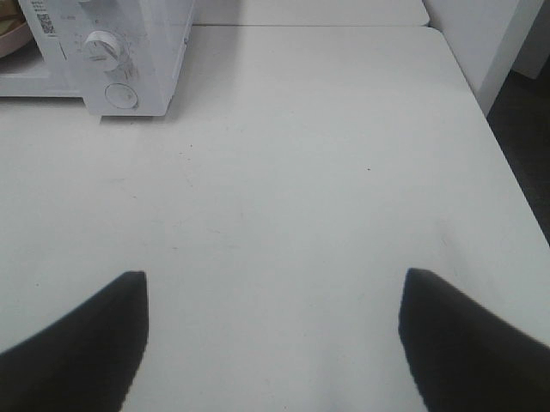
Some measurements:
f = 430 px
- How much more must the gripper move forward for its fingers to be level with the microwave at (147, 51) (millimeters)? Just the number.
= 377
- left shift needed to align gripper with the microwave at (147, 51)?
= Yes.
